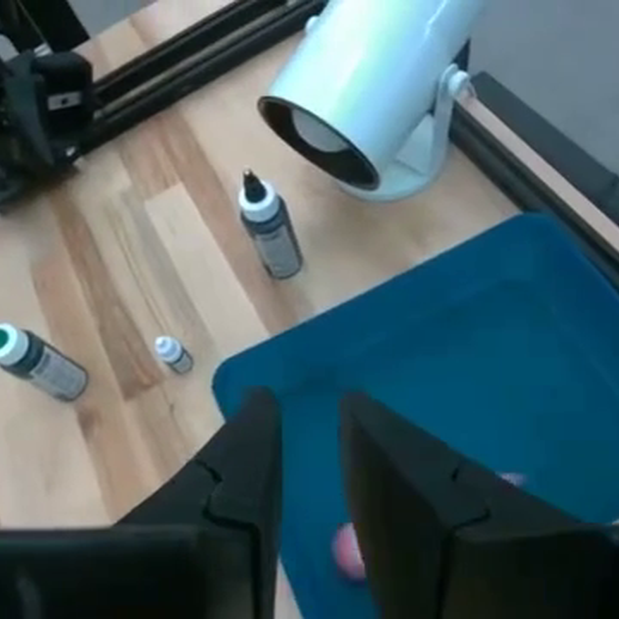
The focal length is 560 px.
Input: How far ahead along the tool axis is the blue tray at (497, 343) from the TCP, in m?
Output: about 0.280 m
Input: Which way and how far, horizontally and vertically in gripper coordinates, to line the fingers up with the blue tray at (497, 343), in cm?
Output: right 16.7 cm, down 10.9 cm
